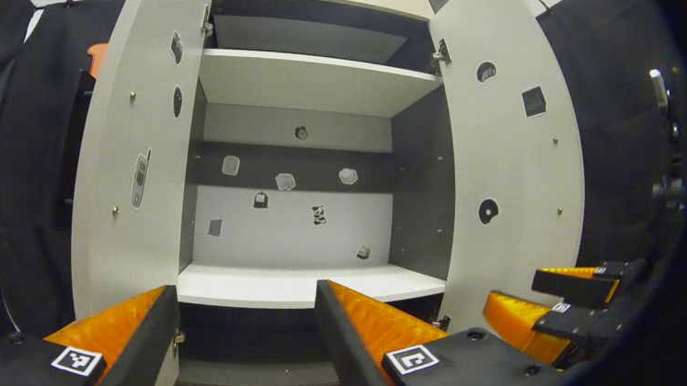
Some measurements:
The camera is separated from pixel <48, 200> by 0.559m.
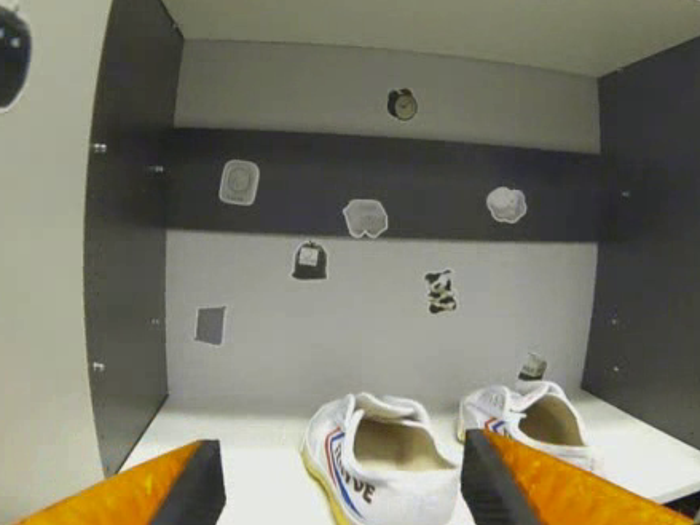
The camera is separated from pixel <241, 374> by 0.538m.
